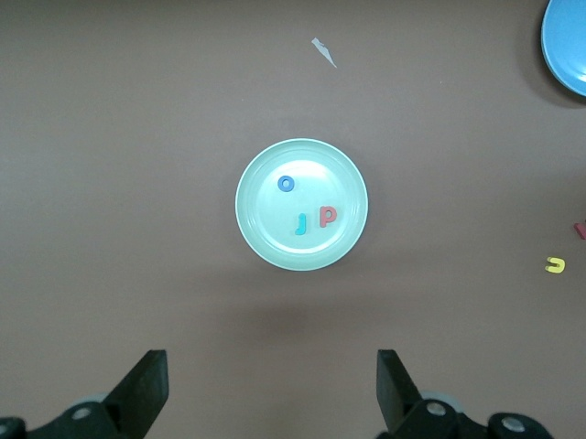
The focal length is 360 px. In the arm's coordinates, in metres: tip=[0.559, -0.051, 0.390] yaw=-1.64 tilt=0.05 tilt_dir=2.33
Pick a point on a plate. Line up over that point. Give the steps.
Plate: pixel (302, 197)
Spot straight below the gripper: (297, 232)
Error right in the picture ≈ 0.009 m
Error up in the picture ≈ 0.055 m
Picture right, in the arm's axes = (cos(yaw), sin(yaw)) = (cos(-1.64), sin(-1.64)) = (-0.069, -0.998)
Picture up, in the arm's axes = (-sin(yaw), cos(yaw)) = (0.998, -0.069)
Move = error right × picture right + error up × picture up = 0.009 × (-0.069, -0.998) + 0.055 × (0.998, -0.069) = (0.054, -0.013) m
Target = tip + move = (0.559, -0.051) + (0.054, -0.013) = (0.613, -0.064) m
Length of the move = √(0.054² + (-0.013)²) = 0.056 m
Lined up to begin with (within 0.02 m)? 0.056 ≥ 0.02, so no
